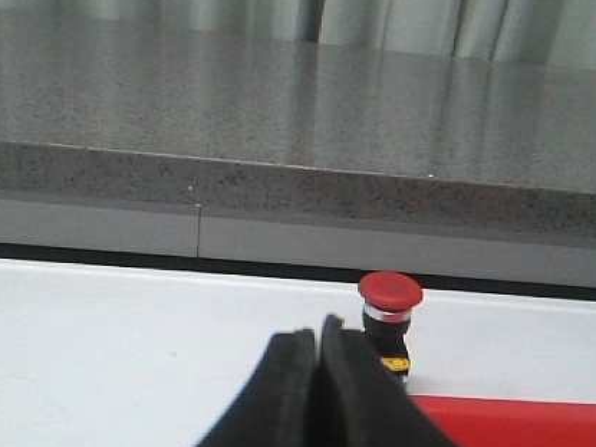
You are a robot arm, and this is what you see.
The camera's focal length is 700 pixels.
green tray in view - No
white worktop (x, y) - column 40, row 377
